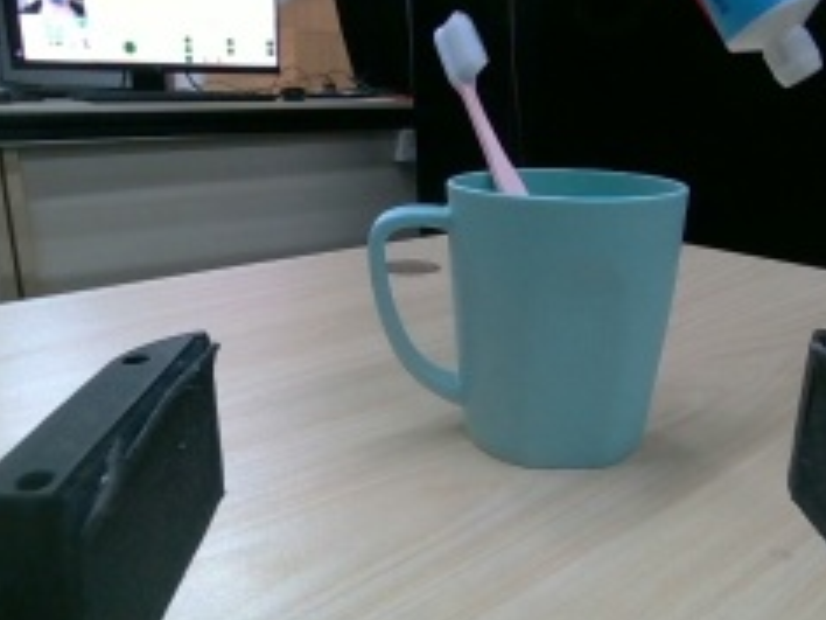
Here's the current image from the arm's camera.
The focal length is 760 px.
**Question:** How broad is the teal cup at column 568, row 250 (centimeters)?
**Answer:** Just about 10.9 centimeters.

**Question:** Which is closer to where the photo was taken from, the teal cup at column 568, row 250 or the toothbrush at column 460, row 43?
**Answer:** I'd say the teal cup.

